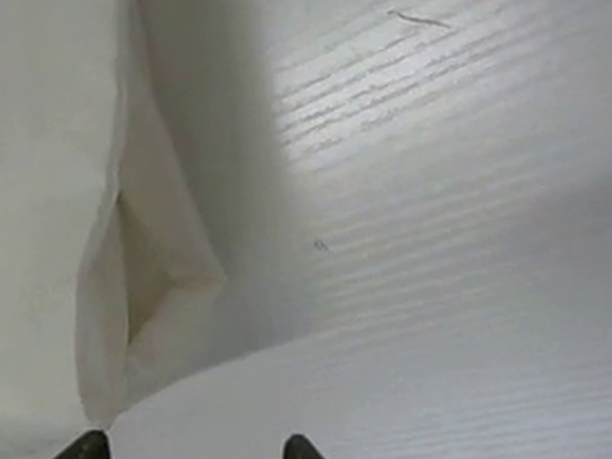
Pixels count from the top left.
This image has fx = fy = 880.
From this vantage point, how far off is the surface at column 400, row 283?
around 27.0 cm
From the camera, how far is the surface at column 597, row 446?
around 25.8 cm
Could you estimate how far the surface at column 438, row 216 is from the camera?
around 26.1 cm
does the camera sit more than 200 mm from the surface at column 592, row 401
yes
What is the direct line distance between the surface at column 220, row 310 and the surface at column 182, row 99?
around 7.0 cm
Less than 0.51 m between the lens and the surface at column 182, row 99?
yes
